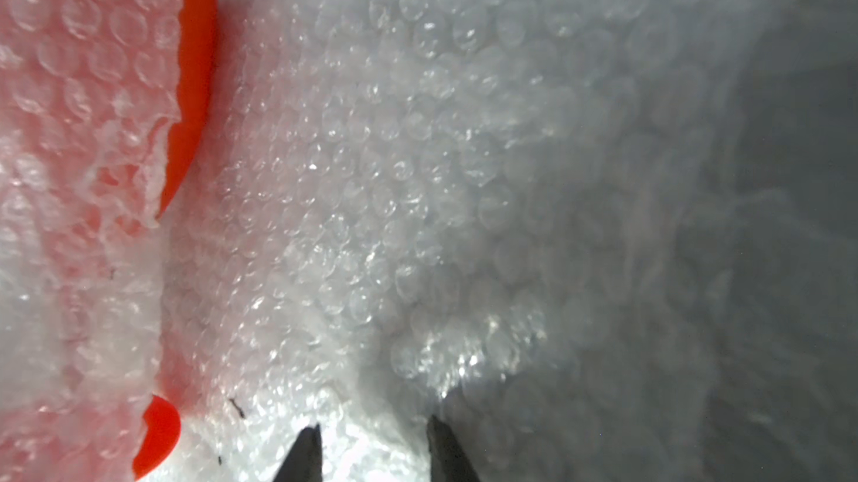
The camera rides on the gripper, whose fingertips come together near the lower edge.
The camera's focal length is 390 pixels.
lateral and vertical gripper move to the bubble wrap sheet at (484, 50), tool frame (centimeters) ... right: 2.3; up: 8.2
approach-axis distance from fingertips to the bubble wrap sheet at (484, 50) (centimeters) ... 3.7
